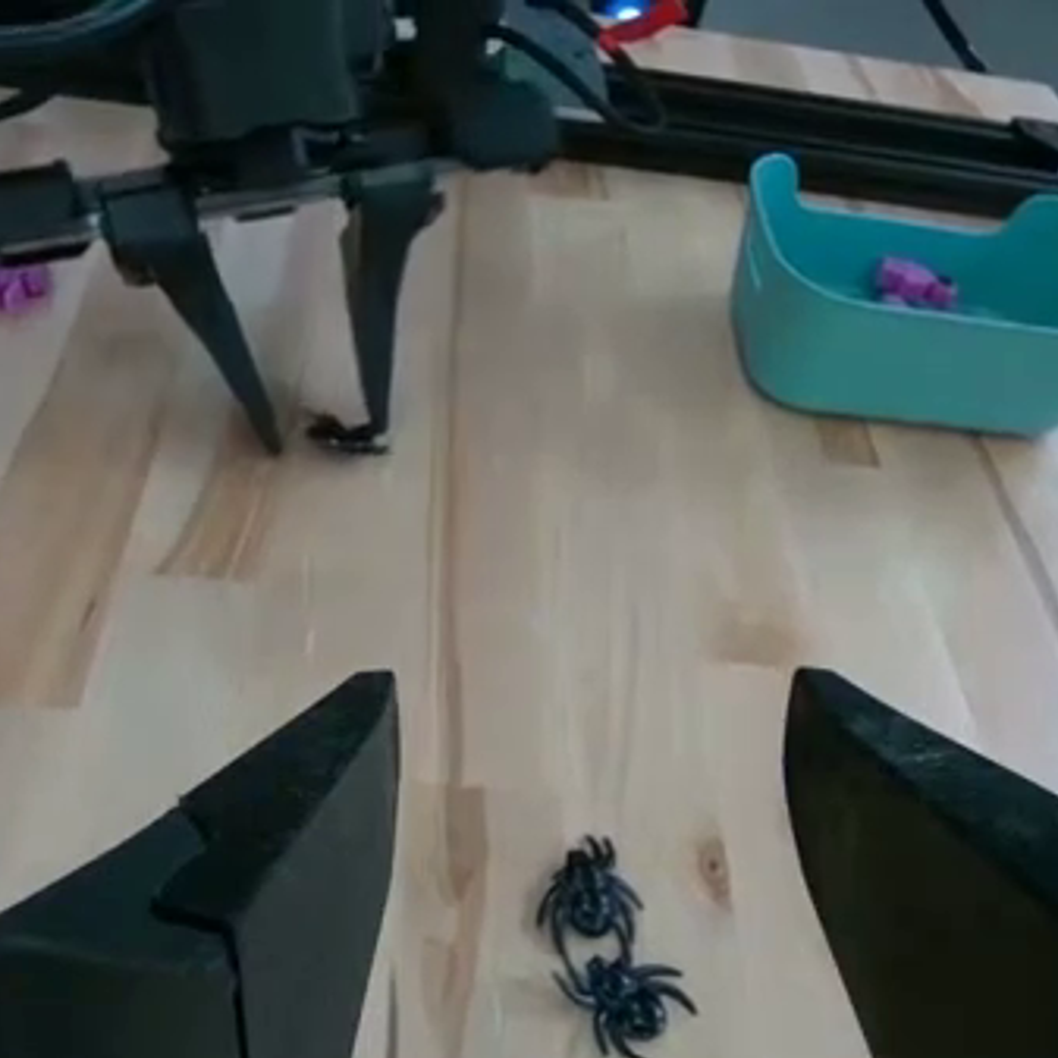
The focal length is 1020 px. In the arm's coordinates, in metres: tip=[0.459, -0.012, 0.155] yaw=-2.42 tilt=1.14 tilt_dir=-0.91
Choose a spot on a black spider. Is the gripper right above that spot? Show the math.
Black spider: pixel (626, 990)
Spot straight below the gripper: below the picture
Gap right in the picture: about 0.037 m
Gap up in the picture: about 0.033 m
Picture right, in the arm's axes = (cos(yaw), sin(yaw)) = (cos(-2.42), sin(-2.42)) = (-0.751, -0.661)
Picture up, in the arm's axes = (-sin(yaw), cos(yaw)) = (0.661, -0.751)
Move = gap right * picture right + gap up * picture up = 0.037 * (-0.751, -0.661) + 0.033 * (0.661, -0.751) = (-0.006, -0.049) m
New position = tip + move = (0.459, -0.012) + (-0.006, -0.049) = (0.453, -0.061) m
Distance to move = sqrt((-0.006)^2 + (-0.049)^2) = 0.049 m
Lined up (within 0.02 m)? 0.049 >= 0.02, so no
